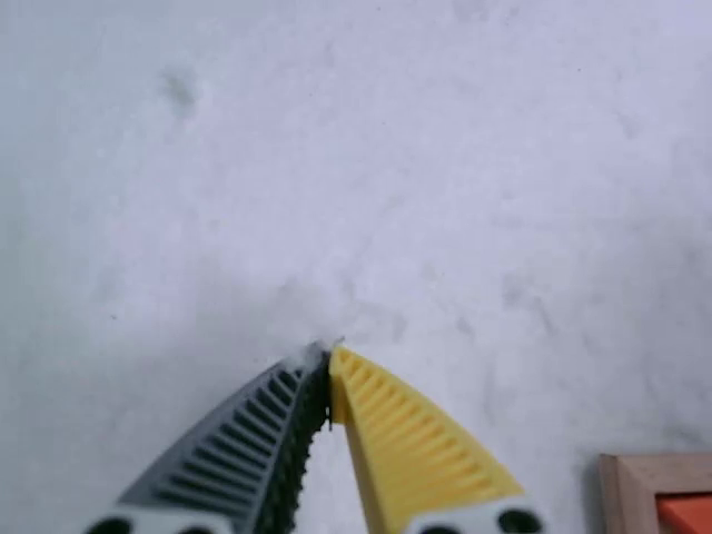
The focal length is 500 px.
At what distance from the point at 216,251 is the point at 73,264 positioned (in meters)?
0.040

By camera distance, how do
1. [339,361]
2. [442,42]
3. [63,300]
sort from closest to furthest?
[339,361], [63,300], [442,42]

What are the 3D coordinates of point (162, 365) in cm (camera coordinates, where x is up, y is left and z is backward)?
(-2.7, 5.4, -14.1)

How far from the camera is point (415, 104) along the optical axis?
171mm

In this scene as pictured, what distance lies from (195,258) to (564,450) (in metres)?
0.120

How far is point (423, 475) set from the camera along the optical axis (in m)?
0.084

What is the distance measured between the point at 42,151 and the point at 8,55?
0.039 meters

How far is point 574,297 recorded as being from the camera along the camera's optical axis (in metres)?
0.155

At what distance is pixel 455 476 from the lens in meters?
0.084

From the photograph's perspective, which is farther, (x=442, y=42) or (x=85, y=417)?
(x=442, y=42)

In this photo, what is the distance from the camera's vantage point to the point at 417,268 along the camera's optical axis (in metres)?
0.155

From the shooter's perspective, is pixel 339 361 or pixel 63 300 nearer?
pixel 339 361

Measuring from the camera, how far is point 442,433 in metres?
0.094

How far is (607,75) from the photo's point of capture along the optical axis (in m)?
0.180

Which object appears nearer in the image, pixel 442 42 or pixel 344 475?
pixel 344 475

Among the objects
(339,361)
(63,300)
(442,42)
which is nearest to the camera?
(339,361)

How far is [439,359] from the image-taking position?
14.7 centimetres

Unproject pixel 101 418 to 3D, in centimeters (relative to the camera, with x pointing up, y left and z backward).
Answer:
(-4.1, 6.8, -13.6)

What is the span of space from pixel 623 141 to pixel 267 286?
12.9 cm

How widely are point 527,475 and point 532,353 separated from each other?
3.4 cm

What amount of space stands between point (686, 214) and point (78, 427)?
0.196 m

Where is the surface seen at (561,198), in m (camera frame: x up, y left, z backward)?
(0.023, -0.067, -0.165)

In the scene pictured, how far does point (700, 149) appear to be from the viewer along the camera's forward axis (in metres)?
0.174
